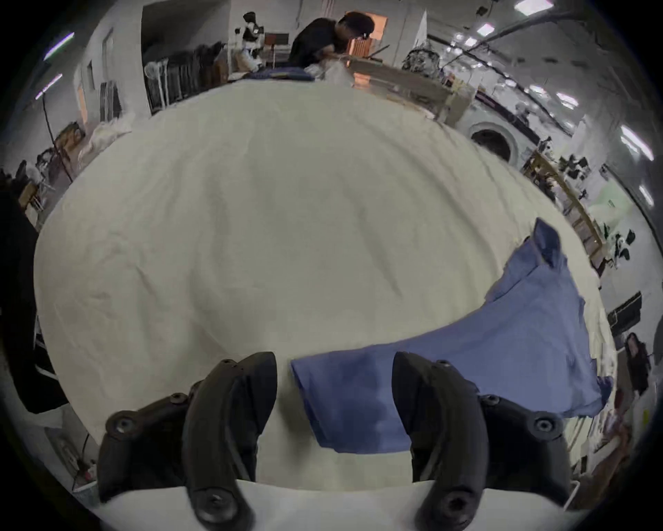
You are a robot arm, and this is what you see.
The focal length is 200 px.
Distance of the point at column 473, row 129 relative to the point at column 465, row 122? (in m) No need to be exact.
about 0.08 m
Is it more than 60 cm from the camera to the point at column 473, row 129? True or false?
true
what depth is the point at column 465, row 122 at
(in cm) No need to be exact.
about 89 cm
